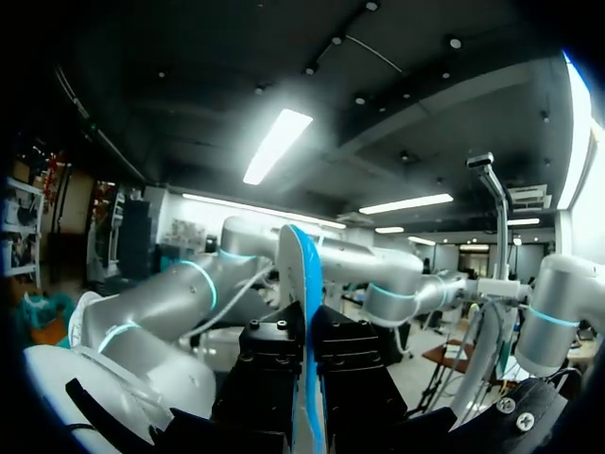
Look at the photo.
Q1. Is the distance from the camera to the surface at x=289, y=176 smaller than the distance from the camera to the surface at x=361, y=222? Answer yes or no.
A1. yes

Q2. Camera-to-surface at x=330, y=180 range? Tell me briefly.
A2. 13.2ft from the camera.

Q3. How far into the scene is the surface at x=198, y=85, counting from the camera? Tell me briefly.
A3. Roughly 5.6ft from the viewpoint.

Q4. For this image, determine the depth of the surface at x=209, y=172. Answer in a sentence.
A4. That's 13.4ft.

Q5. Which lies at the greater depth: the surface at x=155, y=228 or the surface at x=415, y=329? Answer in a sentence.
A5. The surface at x=415, y=329 is the farther one.

